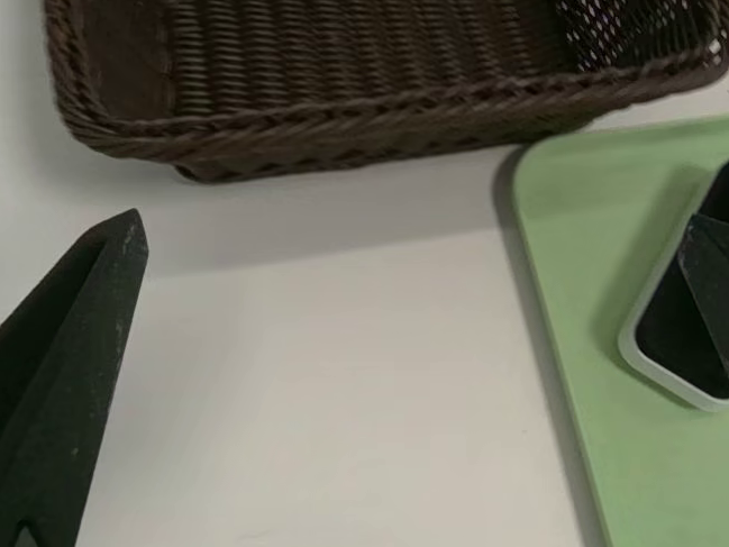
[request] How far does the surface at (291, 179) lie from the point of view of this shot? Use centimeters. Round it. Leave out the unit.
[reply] 39
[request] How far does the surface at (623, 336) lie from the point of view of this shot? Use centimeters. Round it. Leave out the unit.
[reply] 35
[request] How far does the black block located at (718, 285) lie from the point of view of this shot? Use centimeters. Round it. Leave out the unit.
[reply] 11
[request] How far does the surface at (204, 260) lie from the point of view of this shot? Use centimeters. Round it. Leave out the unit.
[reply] 38
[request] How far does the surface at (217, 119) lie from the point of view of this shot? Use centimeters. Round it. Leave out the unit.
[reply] 29
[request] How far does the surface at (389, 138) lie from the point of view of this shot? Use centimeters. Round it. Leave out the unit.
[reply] 36
